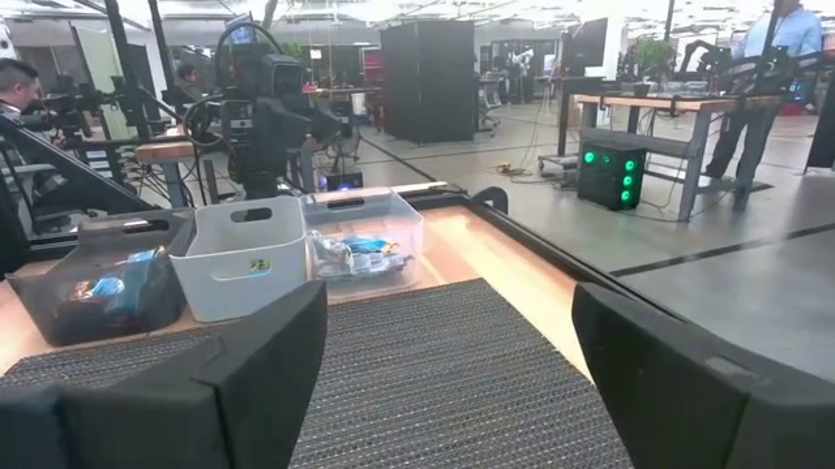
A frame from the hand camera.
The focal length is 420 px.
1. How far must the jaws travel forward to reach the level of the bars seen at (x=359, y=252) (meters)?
Roughly 0.374 m.
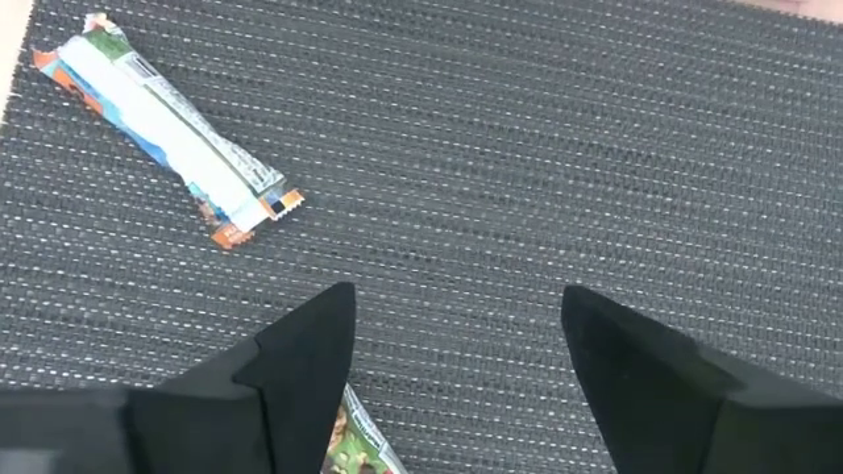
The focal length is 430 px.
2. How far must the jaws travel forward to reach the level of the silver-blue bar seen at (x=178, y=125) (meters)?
Roughly 0.088 m.
